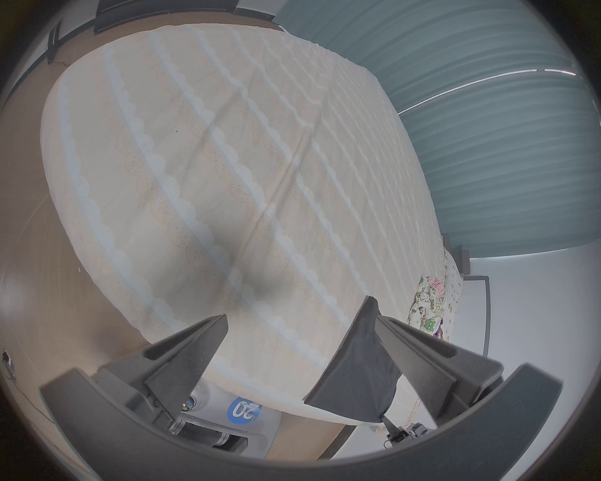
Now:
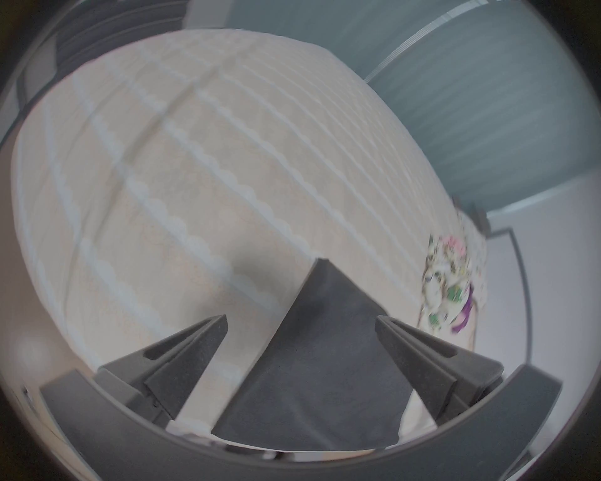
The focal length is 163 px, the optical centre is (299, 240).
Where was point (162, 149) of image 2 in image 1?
[298, 206]
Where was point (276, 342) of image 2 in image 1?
[349, 345]
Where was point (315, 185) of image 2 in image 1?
[372, 245]
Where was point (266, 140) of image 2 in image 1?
[354, 206]
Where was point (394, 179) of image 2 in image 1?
[409, 232]
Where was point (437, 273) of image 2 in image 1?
[420, 307]
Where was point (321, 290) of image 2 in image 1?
[370, 316]
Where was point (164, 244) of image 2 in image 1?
[305, 289]
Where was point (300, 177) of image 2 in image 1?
[367, 239]
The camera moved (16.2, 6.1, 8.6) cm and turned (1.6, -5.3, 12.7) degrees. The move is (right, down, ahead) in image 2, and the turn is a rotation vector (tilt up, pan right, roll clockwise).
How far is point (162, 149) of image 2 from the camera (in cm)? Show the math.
In image 1: (298, 206)
Lens distortion: too large to triangulate
Depth ~ 13.2 cm
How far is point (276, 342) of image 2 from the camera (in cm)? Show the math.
In image 1: (349, 345)
Lens distortion: too large to triangulate
Depth ~ 13.5 cm
